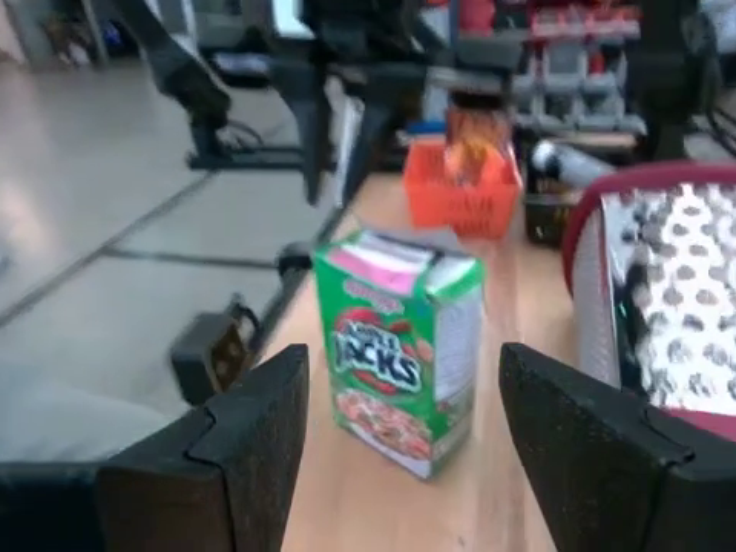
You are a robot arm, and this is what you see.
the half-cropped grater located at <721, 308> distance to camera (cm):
22.7
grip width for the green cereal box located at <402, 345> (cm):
8.1
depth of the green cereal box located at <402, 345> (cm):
23.3
